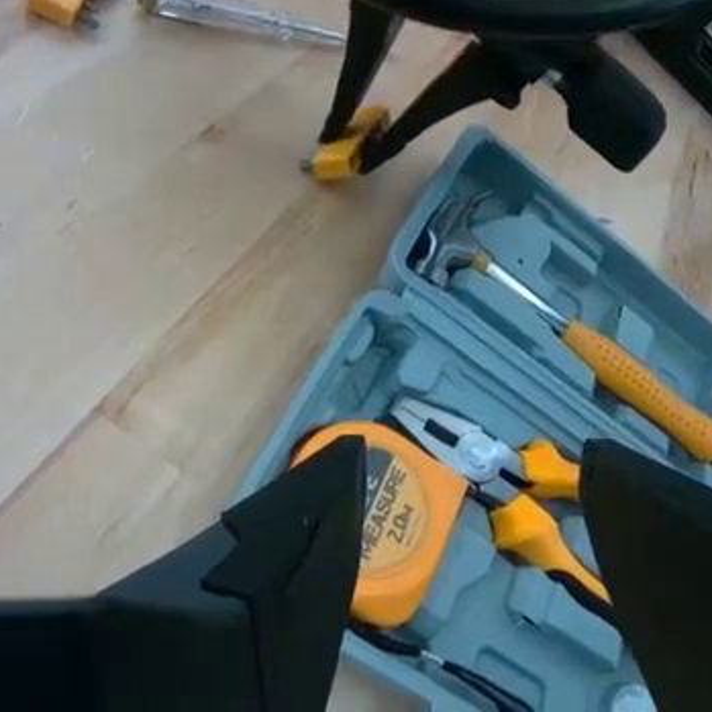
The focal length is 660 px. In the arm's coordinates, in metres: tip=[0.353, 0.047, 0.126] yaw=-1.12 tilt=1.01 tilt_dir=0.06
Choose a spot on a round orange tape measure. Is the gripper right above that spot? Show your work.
Round orange tape measure: at (413, 486)
Going straight down, the gripper lands at: (237, 600)
Gap right in the picture ≈ 0.046 m
Gap up in the picture ≈ 0.037 m
Picture right, in the arm's axes = (cos(yaw), sin(yaw)) = (cos(-1.12), sin(-1.12)) = (0.436, -0.900)
Picture up, in the arm's axes = (-sin(yaw), cos(yaw)) = (0.900, 0.436)
Move = gap right · picture right + gap up · picture up = 0.046 · (0.436, -0.900) + 0.037 · (0.900, 0.436) = (0.053, -0.025) m
Goal = tip + move = (0.353, 0.047) + (0.053, -0.025) = (0.406, 0.022) m
Distance to move = √(0.053² + (-0.025)²) = 0.059 m
Lined up (within 0.02 m)? 0.059 ≥ 0.02, so no
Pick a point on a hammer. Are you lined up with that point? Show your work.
Hammer: at (449, 249)
Going straight down, the gripper lands at: (237, 600)
Gap right in the picture ≈ 0.063 m
Gap up in the picture ≈ 0.149 m
Picture right, in the arm's axes = (cos(yaw), sin(yaw)) = (cos(-1.12), sin(-1.12)) = (0.436, -0.900)
Picture up, in the arm's axes = (-sin(yaw), cos(yaw)) = (0.900, 0.436)
Move = gap right · picture right + gap up · picture up = 0.063 · (0.436, -0.900) + 0.149 · (0.900, 0.436) = (0.162, 0.008) m
Goal = tip + move = (0.353, 0.047) + (0.162, 0.008) = (0.515, 0.055) m
Distance to move = √(0.162² + 0.008²) = 0.162 m
Lined up (within 0.02 m)? 0.162 ≥ 0.02, so no
